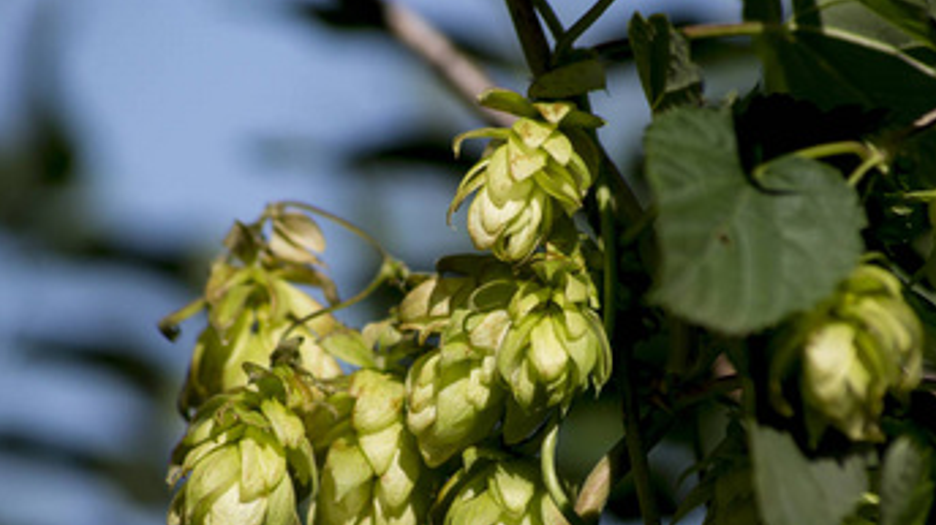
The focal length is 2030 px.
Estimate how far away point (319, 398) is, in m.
0.356
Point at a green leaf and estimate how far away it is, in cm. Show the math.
Position in the image: (744, 227)
Edge pixels: (646, 140), (825, 295)
Size in pixels = sqrt((825 - 646)**2 + (295 - 140)**2) = 237 px
Actual size ~ 3.5 cm
Depth = focal length * actual size / size in pixels = 2030 * 3.5 / 237 = 30.0 cm
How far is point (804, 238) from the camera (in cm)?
29.5
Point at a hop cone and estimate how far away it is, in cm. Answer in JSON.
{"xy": [374, 485], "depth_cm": 35.0}
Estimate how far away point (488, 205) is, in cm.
33.0
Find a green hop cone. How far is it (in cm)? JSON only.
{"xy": [246, 471], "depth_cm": 34.4}
